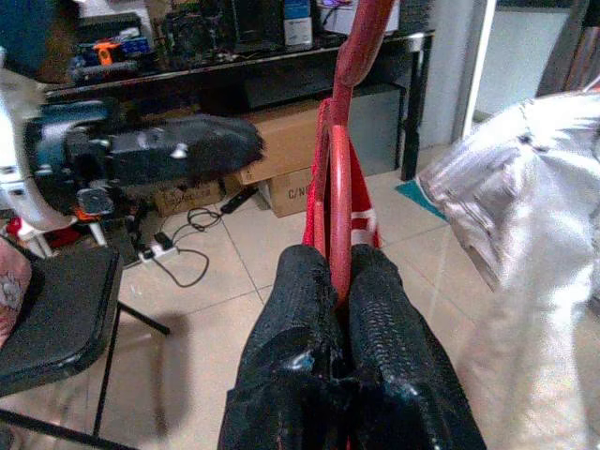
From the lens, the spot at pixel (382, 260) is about nine centimetres away.
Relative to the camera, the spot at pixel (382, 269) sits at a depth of eight centimetres.
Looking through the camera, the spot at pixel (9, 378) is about sixty-seven centimetres away.
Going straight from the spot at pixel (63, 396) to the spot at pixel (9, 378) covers forty-three centimetres.
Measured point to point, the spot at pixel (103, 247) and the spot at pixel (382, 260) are one hundred two centimetres apart.
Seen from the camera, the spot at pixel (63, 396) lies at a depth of one hundred two centimetres.
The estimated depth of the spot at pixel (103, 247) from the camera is ninety-six centimetres.
